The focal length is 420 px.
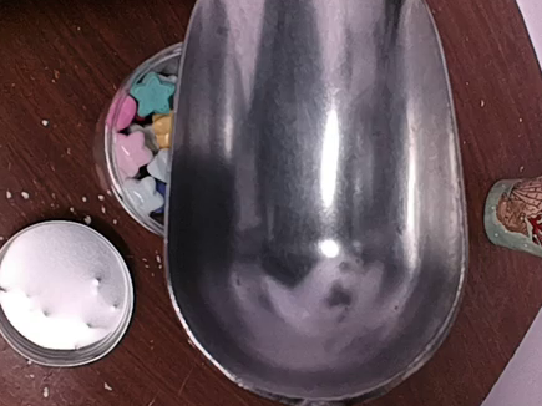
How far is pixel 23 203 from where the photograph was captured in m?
0.213

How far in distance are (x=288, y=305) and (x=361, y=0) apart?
0.266 ft

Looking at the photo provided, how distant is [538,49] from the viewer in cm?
45.9

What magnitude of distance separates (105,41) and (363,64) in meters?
0.184

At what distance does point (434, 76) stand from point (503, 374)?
1.981ft

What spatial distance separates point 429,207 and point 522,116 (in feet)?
1.482

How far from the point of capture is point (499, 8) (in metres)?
0.405

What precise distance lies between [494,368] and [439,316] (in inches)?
19.17

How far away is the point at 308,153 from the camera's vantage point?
104 mm

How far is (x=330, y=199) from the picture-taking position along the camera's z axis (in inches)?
4.08

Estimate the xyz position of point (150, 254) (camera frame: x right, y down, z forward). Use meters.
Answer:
(-0.074, 0.031, 0.251)

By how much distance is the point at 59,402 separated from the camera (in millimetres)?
227

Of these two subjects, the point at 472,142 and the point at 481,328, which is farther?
the point at 481,328

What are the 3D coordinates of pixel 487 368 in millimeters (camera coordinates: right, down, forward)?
(266, 208, 450)

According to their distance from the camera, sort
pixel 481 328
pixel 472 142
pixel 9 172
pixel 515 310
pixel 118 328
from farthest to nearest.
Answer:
pixel 515 310 → pixel 481 328 → pixel 472 142 → pixel 118 328 → pixel 9 172

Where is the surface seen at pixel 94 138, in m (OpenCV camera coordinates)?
(-0.103, -0.037, 0.229)

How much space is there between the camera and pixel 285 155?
0.341 ft

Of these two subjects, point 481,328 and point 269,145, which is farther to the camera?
point 481,328

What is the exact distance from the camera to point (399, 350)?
3.35 inches

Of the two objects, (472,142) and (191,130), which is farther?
(472,142)

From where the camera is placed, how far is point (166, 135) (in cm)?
21.8

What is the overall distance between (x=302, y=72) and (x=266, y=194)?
0.032m

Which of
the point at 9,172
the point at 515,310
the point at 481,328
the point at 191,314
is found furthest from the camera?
the point at 515,310
